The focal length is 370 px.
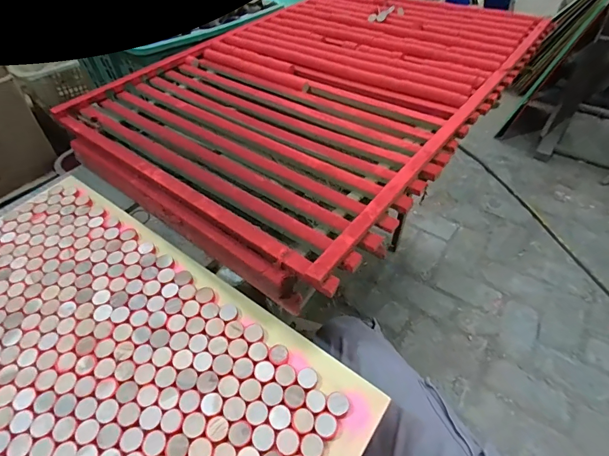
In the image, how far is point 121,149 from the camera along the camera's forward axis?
0.571 meters

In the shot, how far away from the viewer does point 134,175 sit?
21.71 inches

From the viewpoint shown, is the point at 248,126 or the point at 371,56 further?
the point at 371,56

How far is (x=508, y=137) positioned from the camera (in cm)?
181.1

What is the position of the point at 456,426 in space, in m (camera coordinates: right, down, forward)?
(0.192, 0.252, 0.486)

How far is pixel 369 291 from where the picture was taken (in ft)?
3.897

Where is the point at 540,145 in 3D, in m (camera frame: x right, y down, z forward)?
(1.072, -0.376, 1.701)

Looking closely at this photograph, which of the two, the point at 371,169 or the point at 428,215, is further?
the point at 428,215

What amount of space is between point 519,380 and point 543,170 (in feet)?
3.096

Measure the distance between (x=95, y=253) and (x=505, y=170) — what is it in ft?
5.219

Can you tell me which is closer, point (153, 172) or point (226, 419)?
point (226, 419)

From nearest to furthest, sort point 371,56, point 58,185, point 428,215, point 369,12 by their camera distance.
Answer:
point 58,185
point 371,56
point 369,12
point 428,215

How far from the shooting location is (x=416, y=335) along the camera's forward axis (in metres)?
1.090

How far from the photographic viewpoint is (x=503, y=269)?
4.129 ft

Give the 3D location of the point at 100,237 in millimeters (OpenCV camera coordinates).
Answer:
(-289, 13, 522)

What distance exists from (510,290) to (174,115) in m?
1.116

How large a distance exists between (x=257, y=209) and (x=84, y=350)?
253 millimetres

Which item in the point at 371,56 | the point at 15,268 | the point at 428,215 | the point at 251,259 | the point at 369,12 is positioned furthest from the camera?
the point at 428,215

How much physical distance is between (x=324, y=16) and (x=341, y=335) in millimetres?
775

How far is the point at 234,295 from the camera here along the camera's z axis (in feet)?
1.535

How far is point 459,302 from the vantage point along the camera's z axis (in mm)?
1170

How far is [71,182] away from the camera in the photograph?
606 millimetres

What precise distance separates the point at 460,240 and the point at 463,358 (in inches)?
17.88
